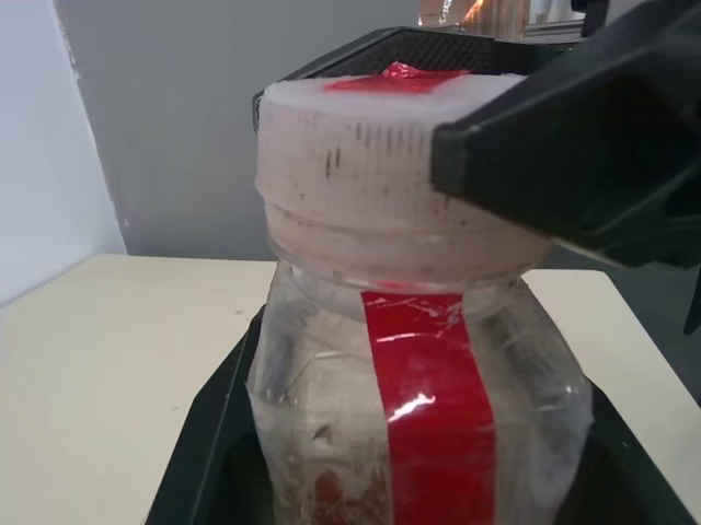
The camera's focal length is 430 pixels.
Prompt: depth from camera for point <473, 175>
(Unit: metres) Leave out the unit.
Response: 0.055

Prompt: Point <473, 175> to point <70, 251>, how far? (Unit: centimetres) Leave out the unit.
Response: 76.7

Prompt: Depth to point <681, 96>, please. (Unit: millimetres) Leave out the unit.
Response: 57

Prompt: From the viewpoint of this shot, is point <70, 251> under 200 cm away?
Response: yes

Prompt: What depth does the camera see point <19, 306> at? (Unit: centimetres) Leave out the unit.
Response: 57.1

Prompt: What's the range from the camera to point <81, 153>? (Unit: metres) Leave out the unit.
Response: 0.684

